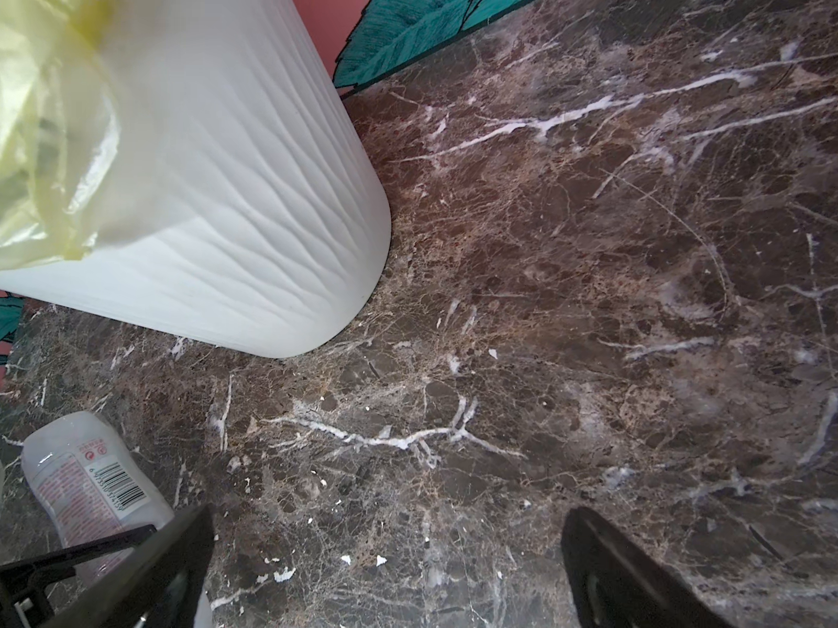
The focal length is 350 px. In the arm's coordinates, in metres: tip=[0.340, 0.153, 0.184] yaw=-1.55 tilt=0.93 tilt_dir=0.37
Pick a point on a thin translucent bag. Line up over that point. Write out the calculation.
Thin translucent bag: at (3, 125)
Where the gripper would land: (490, 497)
Offset right in the picture ~ -0.085 m
Offset up in the picture ~ 0.096 m
Picture right, in the arm's axes = (cos(yaw), sin(yaw)) = (cos(-1.55), sin(-1.55)) = (0.021, -1.000)
Picture up, in the arm's axes = (-sin(yaw), cos(yaw)) = (1.000, 0.021)
Move = offset right * picture right + offset up * picture up = -0.085 * (0.021, -1.000) + 0.096 * (1.000, 0.021) = (0.094, 0.087) m
Target = tip + move = (0.340, 0.153) + (0.094, 0.087) = (0.434, 0.240) m
Length of the move = sqrt(0.094**2 + 0.087**2) = 0.128 m
Already lined up (within 0.02 m)? 0.128 >= 0.02, so no
